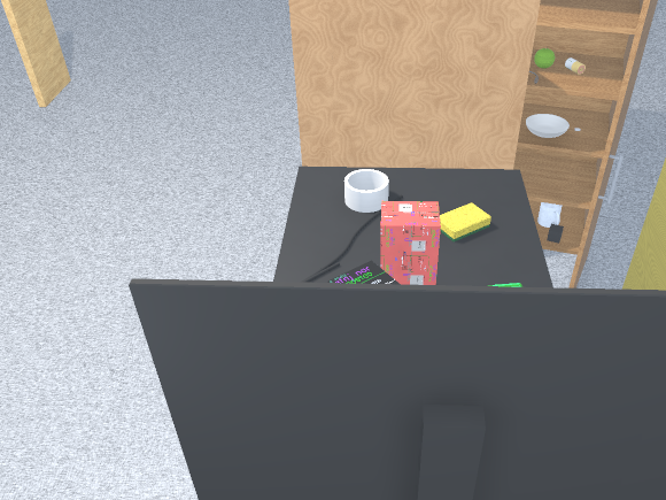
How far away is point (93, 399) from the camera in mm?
1854

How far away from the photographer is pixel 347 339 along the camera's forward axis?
0.54 metres

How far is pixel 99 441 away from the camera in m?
1.74

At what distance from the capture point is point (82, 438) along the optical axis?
1.75 meters

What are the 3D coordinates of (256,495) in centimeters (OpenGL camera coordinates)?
(-8.3, -26.8, -69.6)

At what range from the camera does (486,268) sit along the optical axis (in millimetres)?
1165

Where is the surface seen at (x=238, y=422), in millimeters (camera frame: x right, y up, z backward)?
(-91, -165, -617)

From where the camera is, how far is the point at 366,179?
4.498 ft

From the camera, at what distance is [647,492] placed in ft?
2.11

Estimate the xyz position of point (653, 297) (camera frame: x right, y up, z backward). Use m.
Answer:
(0.249, -0.036, -0.482)

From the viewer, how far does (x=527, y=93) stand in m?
2.31

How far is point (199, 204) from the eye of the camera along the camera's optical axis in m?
2.63
